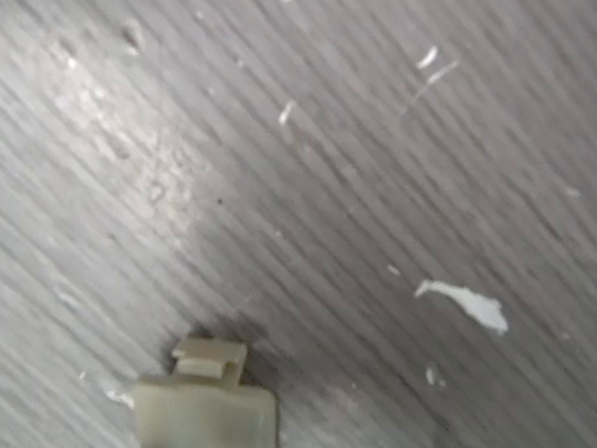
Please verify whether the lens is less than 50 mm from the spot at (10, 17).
no
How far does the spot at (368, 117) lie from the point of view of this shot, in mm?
84 mm or so.
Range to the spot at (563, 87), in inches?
Maybe 3.2 in.
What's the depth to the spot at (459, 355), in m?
Somewhere near 0.097 m.
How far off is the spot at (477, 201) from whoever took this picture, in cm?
That's 8.7 cm.
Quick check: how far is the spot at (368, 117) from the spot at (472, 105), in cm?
Straight line: 1.5 cm.
